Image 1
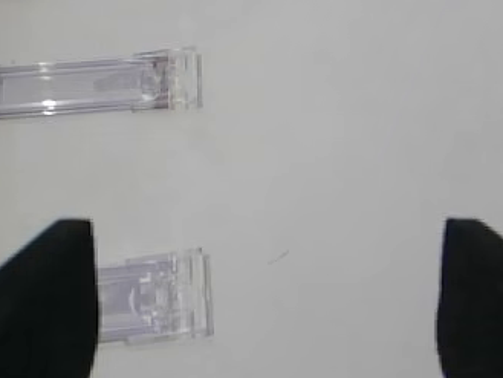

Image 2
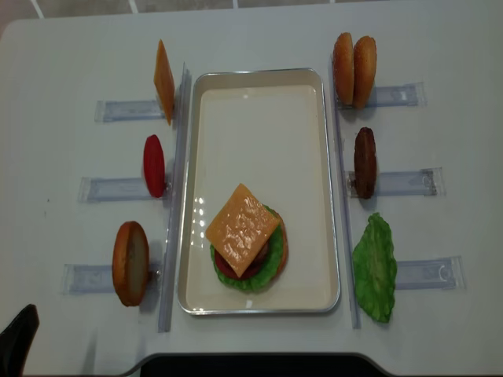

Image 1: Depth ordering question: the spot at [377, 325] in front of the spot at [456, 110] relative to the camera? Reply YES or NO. YES
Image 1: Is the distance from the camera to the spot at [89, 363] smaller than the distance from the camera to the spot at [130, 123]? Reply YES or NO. YES
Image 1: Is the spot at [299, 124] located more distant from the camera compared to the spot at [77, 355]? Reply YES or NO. YES
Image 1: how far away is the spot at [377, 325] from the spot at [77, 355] 0.238 m
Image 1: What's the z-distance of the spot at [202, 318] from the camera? 0.339 m
